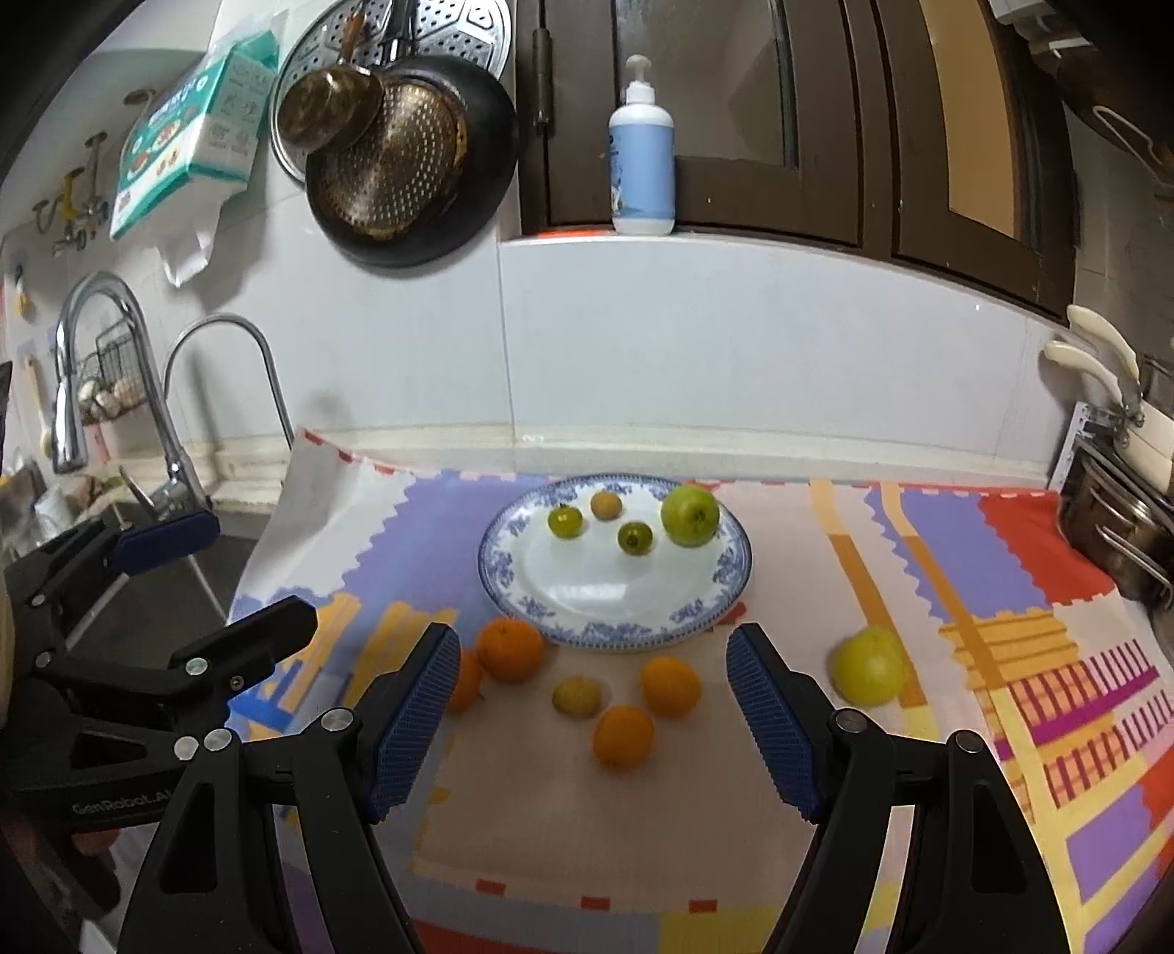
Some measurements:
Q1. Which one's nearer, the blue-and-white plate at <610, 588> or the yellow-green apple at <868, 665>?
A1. The yellow-green apple is closest.

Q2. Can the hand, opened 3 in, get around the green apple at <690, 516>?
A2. yes

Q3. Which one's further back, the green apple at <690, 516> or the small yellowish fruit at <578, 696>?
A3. The green apple is deeper.

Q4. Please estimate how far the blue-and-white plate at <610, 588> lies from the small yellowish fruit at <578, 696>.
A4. It's about 4.4 in.

